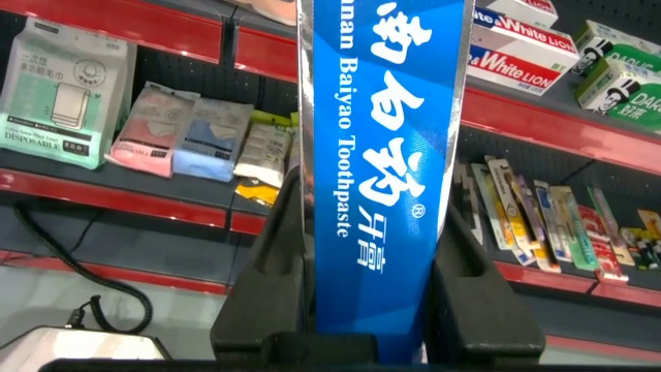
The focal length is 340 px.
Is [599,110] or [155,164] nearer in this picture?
[599,110]

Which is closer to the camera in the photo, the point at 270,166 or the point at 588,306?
the point at 270,166

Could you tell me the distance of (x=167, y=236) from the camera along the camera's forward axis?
3.318ft

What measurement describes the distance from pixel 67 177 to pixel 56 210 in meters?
0.442

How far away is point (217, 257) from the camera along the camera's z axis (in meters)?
1.014

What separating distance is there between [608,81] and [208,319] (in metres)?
1.070

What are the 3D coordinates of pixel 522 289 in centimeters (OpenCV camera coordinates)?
(67.7, 34.8, 115.4)

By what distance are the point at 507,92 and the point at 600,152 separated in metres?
0.153

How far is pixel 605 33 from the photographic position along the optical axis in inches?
16.41

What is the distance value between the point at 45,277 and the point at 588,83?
4.285ft

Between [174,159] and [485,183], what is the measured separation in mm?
725

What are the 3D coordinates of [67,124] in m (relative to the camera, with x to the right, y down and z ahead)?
(-0.478, -0.119, 0.630)

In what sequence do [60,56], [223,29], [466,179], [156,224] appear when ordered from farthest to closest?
[156,224]
[466,179]
[60,56]
[223,29]

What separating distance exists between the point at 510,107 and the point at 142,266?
98.0 centimetres

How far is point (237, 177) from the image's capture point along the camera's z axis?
0.718 m

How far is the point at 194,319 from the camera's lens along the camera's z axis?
1024mm

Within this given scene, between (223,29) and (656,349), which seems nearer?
(223,29)

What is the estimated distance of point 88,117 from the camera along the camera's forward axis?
63.5 centimetres

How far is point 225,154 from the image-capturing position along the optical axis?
0.696 meters

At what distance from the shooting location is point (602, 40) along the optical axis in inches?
16.14

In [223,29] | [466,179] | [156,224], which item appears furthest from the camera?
[156,224]

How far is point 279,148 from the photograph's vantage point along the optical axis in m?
0.747

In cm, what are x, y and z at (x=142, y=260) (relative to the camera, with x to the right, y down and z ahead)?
(-52.0, 20.6, 96.4)
